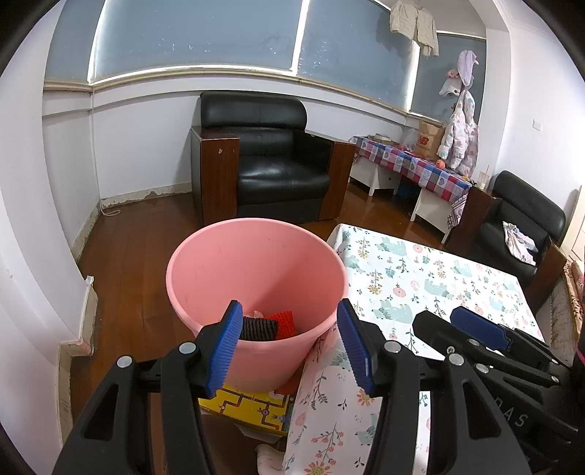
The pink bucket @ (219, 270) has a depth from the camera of 1.2 ft.
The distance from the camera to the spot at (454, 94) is 4.3 ft.
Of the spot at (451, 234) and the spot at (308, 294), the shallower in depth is the spot at (308, 294).
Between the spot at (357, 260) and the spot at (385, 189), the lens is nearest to the spot at (357, 260).
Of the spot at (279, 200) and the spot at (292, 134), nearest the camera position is the spot at (279, 200).
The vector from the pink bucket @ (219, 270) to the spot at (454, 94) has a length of 7.9 ft.
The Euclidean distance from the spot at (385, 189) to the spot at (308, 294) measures 7.3 ft.
